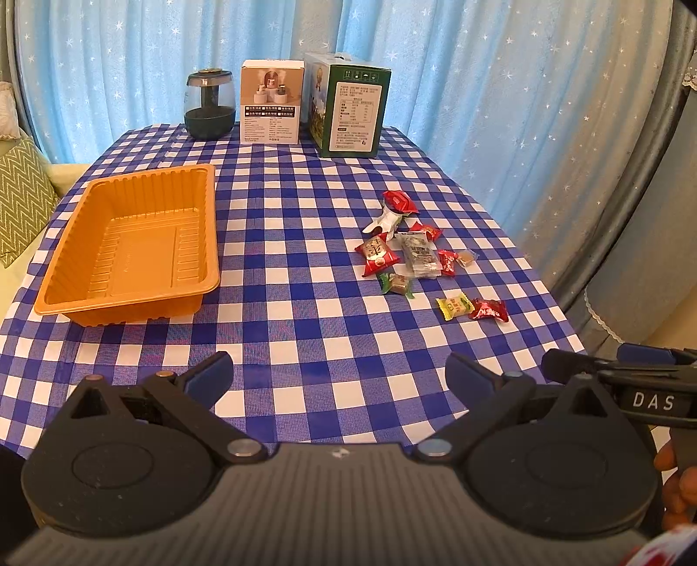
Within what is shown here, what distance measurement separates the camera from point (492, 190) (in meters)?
1.02

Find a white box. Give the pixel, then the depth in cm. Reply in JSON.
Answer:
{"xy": [271, 102], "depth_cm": 62.1}

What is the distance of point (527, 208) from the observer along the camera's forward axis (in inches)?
44.50

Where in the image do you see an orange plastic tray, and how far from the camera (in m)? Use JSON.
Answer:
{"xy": [65, 270], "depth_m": 0.286}

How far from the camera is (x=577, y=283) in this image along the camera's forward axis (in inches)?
45.10

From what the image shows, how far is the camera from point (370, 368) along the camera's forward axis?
32.1 centimetres

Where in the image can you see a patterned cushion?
(22, 200)

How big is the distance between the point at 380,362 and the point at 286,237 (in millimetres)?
226

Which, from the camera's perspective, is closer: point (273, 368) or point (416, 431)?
point (416, 431)

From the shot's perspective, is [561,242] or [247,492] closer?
[247,492]

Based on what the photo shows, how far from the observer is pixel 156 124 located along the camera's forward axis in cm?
74.7

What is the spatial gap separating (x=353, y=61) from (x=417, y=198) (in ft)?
1.08

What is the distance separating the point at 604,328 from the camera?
3.176ft

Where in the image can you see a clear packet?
(419, 255)

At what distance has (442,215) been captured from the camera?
0.56m

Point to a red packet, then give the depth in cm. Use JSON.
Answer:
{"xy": [377, 255], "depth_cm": 40.7}

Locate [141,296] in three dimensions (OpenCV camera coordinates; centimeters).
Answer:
(-18.7, 2.0, 26.7)

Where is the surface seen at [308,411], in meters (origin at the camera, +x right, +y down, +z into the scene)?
(-0.029, 0.124, 0.280)

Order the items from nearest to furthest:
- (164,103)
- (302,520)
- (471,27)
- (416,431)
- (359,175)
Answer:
(302,520) < (416,431) < (359,175) < (471,27) < (164,103)

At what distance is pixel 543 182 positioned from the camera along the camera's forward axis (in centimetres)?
103.7

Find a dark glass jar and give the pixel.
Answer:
(210, 105)

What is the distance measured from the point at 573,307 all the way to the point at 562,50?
1.04 m

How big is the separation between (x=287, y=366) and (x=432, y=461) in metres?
0.27
